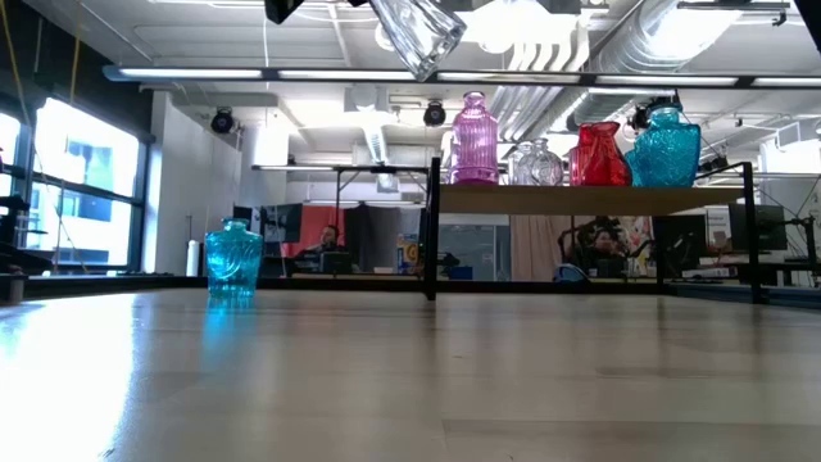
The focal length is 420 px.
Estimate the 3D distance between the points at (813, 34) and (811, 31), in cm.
0.3
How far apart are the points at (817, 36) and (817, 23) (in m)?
0.01
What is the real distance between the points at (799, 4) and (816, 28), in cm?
2.8
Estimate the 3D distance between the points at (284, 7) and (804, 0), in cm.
51.3
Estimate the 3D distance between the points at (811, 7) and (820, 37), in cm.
2.9
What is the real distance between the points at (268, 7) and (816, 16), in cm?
52.7
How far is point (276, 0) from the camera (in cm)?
43.6
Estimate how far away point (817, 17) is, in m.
0.38
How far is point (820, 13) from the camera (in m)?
0.38
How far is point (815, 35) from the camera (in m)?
0.39
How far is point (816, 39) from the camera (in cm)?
38.9
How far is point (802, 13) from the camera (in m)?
0.39
